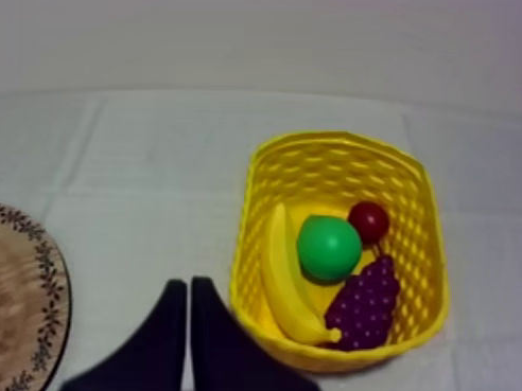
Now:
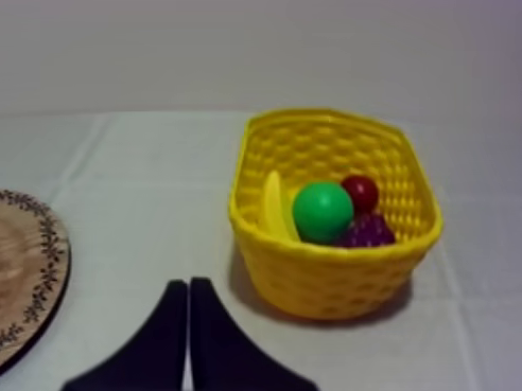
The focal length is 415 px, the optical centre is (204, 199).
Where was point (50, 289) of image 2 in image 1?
[54, 334]
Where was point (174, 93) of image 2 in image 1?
[173, 71]
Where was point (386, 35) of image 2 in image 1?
[414, 16]
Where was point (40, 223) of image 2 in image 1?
[36, 249]
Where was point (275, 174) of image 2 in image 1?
[281, 205]
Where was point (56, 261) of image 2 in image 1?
[57, 299]
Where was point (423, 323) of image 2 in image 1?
[415, 372]
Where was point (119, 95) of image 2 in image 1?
[112, 73]
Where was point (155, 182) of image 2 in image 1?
[154, 193]
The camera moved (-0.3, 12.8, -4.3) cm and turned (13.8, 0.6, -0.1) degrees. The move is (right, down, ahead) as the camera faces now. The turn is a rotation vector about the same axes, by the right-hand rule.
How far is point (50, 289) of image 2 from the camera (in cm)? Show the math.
In image 1: (54, 334)
Lens distortion: too large to triangulate
Depth by eye ~ 36.7 cm
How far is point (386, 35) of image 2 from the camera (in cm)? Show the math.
In image 1: (414, 16)
Lens distortion: too large to triangulate
Depth by eye ~ 57.0 cm
